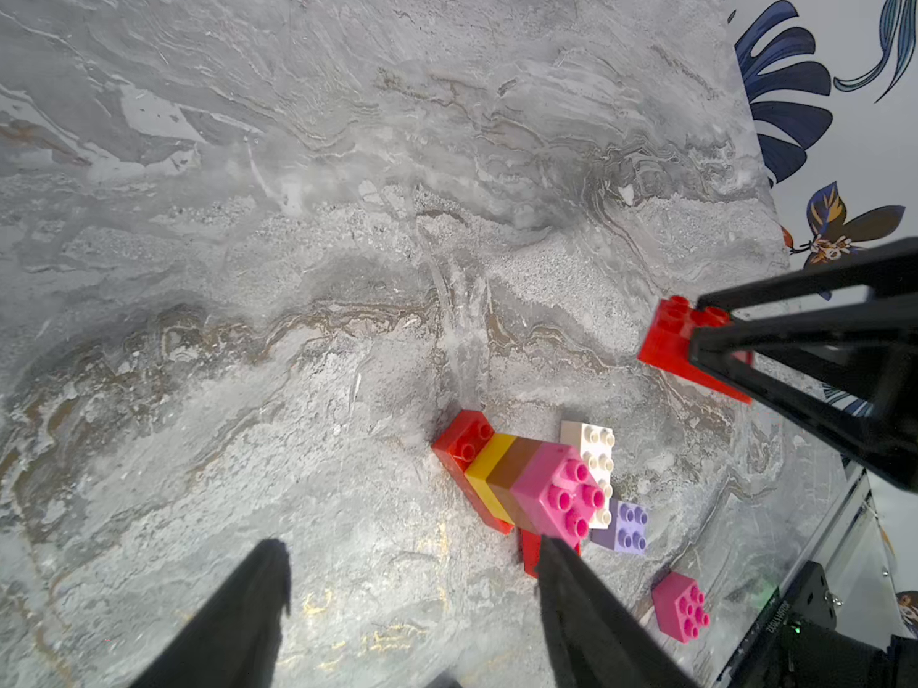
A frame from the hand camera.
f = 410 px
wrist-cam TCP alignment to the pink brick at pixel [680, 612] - 203 mm to the right / 233 mm down.
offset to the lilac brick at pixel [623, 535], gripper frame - 146 mm to the right / 161 mm down / 134 mm forward.
